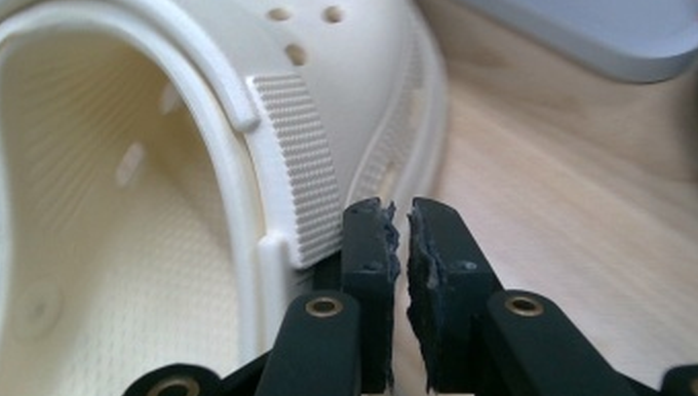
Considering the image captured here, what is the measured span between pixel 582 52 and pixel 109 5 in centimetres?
16.5

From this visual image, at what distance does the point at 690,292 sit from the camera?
0.431 feet

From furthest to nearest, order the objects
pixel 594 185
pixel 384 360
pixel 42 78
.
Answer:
pixel 594 185 > pixel 42 78 > pixel 384 360

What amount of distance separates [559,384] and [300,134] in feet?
0.22

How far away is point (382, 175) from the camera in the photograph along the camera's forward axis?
0.14 metres

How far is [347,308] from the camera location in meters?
0.07

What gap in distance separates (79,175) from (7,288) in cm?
4.6

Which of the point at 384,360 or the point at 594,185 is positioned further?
the point at 594,185

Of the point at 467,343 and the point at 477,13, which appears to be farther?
the point at 477,13

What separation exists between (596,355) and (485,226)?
0.318 ft

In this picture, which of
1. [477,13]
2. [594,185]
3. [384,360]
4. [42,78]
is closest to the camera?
[384,360]

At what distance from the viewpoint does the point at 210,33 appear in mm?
93

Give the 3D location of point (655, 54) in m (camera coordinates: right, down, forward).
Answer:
(0.112, -0.052, 0.160)

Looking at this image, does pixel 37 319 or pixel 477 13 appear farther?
pixel 477 13

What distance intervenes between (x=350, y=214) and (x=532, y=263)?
77 mm

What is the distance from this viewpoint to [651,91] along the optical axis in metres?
0.17

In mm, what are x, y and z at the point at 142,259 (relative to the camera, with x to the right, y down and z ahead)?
(-83, 25, 180)

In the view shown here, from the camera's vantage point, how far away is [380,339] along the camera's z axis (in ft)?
0.25

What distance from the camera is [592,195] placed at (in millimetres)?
152

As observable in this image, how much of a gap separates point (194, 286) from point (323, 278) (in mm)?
99

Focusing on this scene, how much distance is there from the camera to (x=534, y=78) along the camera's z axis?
18.1cm

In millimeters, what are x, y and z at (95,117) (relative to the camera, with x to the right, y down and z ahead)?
(-92, -29, 165)

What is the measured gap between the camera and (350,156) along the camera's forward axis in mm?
121
